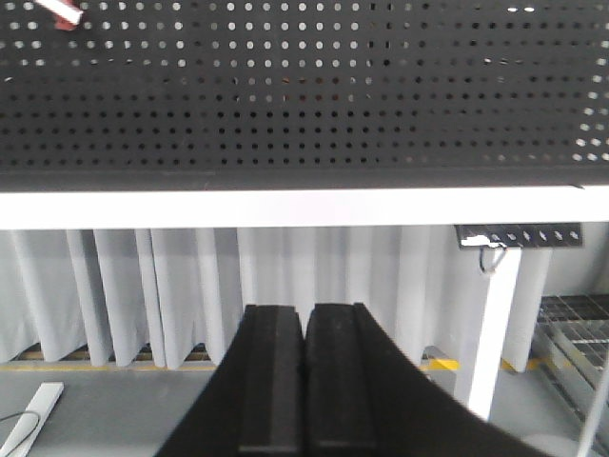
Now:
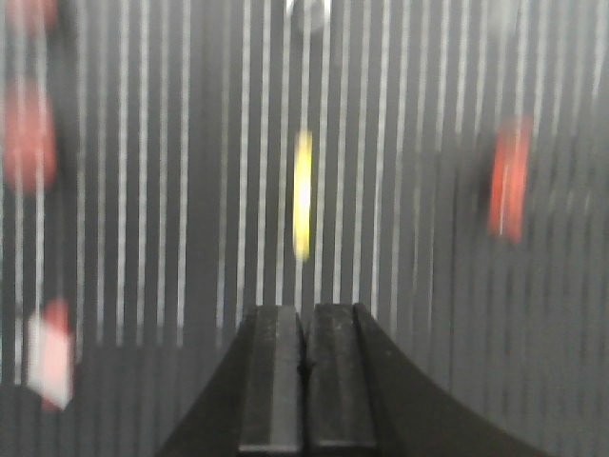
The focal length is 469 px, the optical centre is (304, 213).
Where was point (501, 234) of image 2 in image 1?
out of view
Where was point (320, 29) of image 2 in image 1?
out of view
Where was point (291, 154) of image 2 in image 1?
out of view
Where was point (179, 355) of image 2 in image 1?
[184, 15]
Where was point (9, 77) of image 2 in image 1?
out of view
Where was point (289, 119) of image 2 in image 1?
out of view
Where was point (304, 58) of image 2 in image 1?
out of view
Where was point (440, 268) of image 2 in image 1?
out of view
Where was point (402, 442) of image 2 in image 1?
on the gripper
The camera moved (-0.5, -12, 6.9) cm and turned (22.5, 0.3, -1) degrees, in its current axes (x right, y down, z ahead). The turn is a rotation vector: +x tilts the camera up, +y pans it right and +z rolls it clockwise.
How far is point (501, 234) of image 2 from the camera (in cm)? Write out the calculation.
Match in image 1: out of view, so can't triangulate
Depth by eye ≈ 39.9 cm
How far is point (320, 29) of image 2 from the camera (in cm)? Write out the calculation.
Match in image 1: out of view, so can't triangulate
Depth by eye ≈ 38.8 cm
